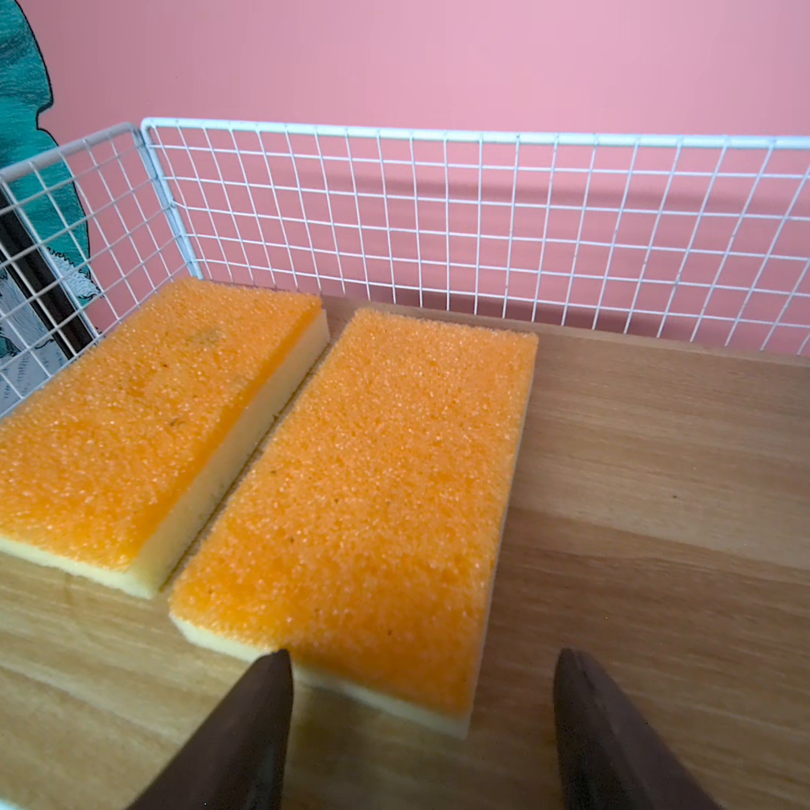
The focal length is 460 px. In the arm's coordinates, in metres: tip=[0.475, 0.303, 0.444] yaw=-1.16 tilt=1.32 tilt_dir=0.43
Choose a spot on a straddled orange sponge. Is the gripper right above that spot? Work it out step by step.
Straddled orange sponge: at (341, 566)
Spot straight below the gripper: (414, 679)
Gap right in the picture ≈ -0.016 m
Gap up in the picture ≈ 0.019 m
Picture right, in the arm's axes = (cos(yaw), sin(yaw)) = (cos(-1.16), sin(-1.16)) = (0.399, -0.917)
Picture up, in the arm's axes = (-sin(yaw), cos(yaw)) = (0.917, 0.399)
Move = gap right × picture right + gap up × picture up = -0.016 × (0.399, -0.917) + 0.019 × (0.917, 0.399) = (0.011, 0.022) m
Target = tip + move = (0.475, 0.303) + (0.011, 0.022) = (0.486, 0.325) m
Distance to move = √(0.011² + 0.022²) = 0.025 m
Lined up (within 0.02 m)? 0.025 ≥ 0.02, so no
